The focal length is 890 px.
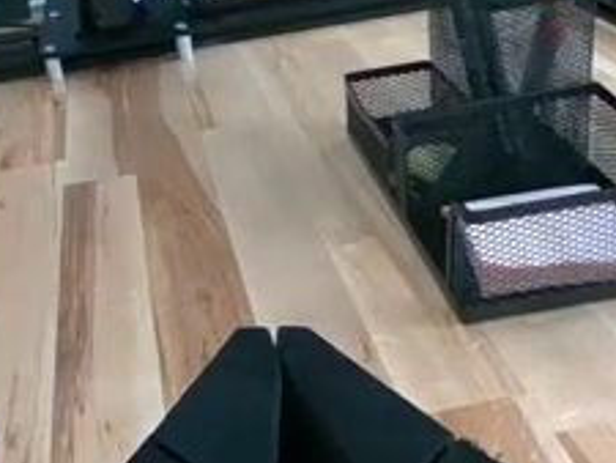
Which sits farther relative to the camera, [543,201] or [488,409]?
[543,201]

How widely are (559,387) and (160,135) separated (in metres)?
0.314

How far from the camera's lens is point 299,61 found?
0.657 m

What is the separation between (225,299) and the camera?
1.307 ft

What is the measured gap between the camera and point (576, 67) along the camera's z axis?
452 mm

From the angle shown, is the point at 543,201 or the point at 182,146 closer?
the point at 543,201

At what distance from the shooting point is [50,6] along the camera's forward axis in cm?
73.8

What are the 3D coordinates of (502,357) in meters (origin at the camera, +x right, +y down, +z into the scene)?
(0.073, 0.049, 0.357)

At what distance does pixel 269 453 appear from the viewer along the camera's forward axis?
72 millimetres

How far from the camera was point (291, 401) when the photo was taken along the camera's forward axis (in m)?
0.086

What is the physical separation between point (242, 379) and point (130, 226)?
38.7 cm

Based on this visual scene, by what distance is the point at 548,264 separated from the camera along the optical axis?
15.01 inches

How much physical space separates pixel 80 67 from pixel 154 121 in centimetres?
13.9

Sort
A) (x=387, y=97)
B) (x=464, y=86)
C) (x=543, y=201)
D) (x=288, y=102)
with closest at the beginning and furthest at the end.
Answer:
(x=543, y=201) < (x=464, y=86) < (x=387, y=97) < (x=288, y=102)

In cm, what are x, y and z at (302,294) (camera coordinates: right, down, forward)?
(-0.4, 2.8, 40.0)

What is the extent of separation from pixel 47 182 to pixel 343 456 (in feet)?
1.545

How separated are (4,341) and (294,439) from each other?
1.059ft

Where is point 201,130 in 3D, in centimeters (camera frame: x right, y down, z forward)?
(-7.0, -6.5, 56.2)

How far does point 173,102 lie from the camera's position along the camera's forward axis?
0.607 m

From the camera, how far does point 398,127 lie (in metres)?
0.438

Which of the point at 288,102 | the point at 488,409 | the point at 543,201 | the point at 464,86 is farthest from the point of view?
the point at 288,102

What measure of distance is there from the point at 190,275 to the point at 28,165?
0.583ft
